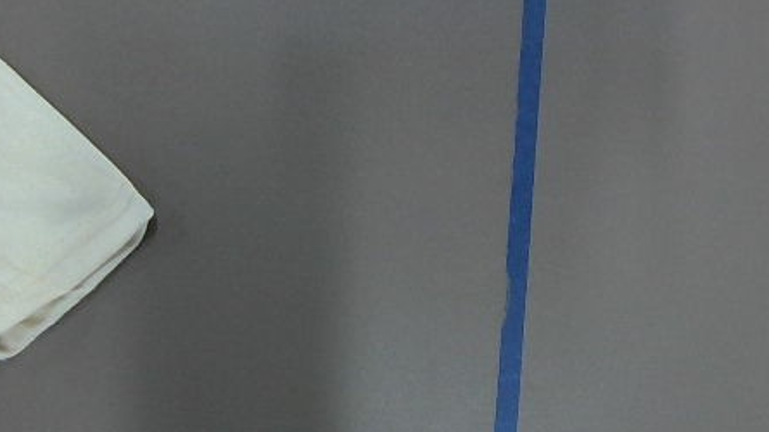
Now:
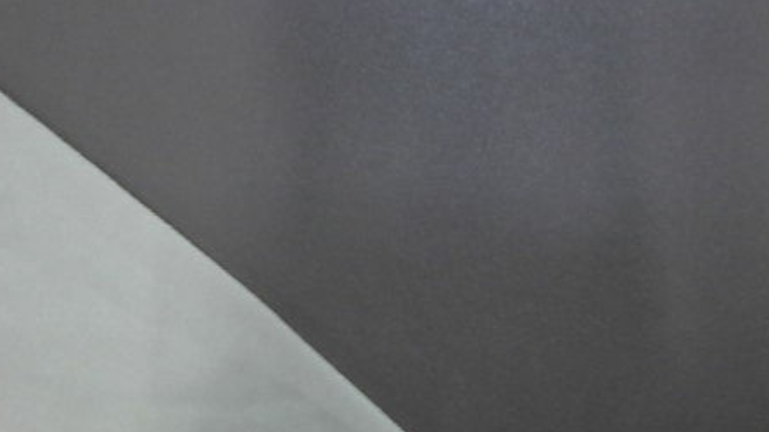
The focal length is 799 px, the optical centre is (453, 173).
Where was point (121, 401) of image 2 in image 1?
out of view
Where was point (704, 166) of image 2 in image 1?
[243, 7]
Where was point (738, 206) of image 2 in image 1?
[258, 29]
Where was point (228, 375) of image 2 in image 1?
out of view
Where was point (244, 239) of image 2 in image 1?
[2, 33]
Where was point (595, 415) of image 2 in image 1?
[176, 128]
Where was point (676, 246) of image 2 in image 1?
[224, 48]
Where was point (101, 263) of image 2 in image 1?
out of view
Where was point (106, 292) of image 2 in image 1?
out of view
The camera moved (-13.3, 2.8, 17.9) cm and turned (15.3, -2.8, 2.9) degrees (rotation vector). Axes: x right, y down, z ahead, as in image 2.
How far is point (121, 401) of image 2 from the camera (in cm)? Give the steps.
In image 1: out of view, so can't triangulate
Depth by eye: about 17.1 cm
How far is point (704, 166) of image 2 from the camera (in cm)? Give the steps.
In image 1: (243, 7)
Lens distortion: small
With the camera's turn undone = (243, 7) rotated by (-15.3, 2.8, -2.9) degrees = (285, 233)
Parallax in x = 285 - 704 = -419 px
Pixels from centre = 285 - 453 = -168 px
Depth = (focal length * move right - pixels from centre * move ahead) / parallax = (799 * (-13.3) - (-168) * 17.9) / (-419) = (-10626.7 - (-3007.2)) / (-419) = -7619.5 / (-419) = 18.2 cm
